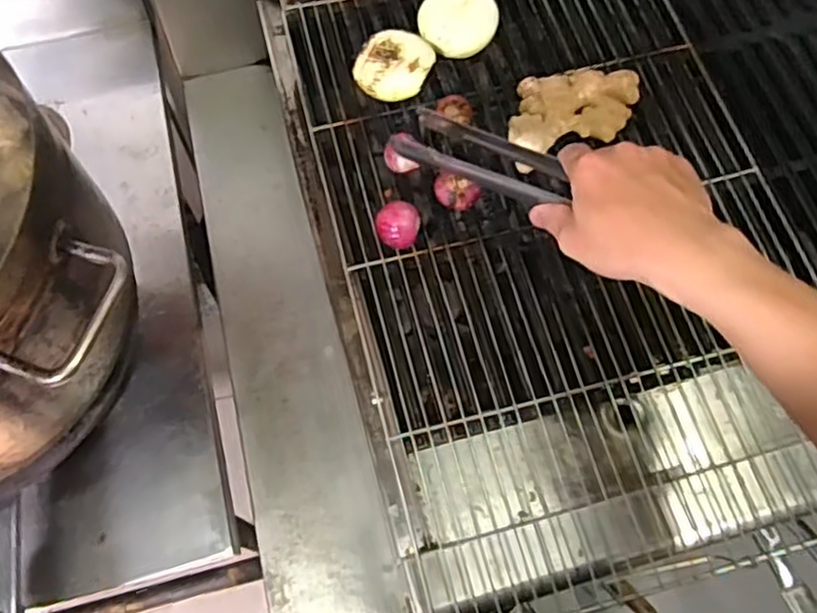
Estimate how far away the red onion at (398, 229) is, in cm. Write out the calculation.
Edge pixels: (398, 200), (398, 251)
Physical span ≈ 4.5 cm
Apparent span = 251 - 200 = 51 px
Focal length ≈ 700 px
Depth = focal length × physical span / apparent span = 700 × 4.5 / 51 = 61.8 cm
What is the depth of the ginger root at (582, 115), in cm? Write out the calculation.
Edge pixels: (510, 117), (640, 98)
Physical span ≈ 12.4 cm
Apparent span = √((640 - 510)² + (117 - 98)²) = 131 px
Depth = focal length × physical span / apparent span = 700 × 12.4 / 131 = 66.3 cm
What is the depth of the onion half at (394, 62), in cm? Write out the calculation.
Edge pixels: (353, 65), (434, 65)
Physical span ≈ 7.8 cm
Apparent span = 434 - 353 = 81 px
Depth = focal length × physical span / apparent span = 700 × 7.8 / 81 = 67.4 cm
